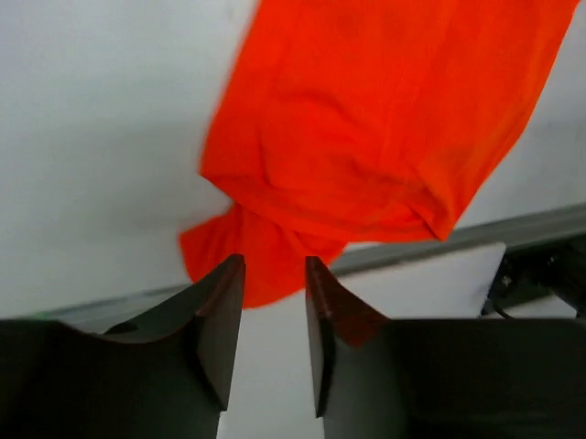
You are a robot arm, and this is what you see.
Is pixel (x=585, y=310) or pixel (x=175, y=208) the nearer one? Pixel (x=175, y=208) is in front.
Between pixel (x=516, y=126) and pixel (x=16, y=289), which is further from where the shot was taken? Pixel (x=516, y=126) lies farther out.
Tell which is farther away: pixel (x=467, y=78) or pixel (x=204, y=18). The farther one is pixel (x=467, y=78).
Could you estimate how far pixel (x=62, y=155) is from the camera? Approximately 0.229 m.
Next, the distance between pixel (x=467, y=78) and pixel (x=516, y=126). About 0.073 m.
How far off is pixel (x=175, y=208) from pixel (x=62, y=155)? approx 0.081 m
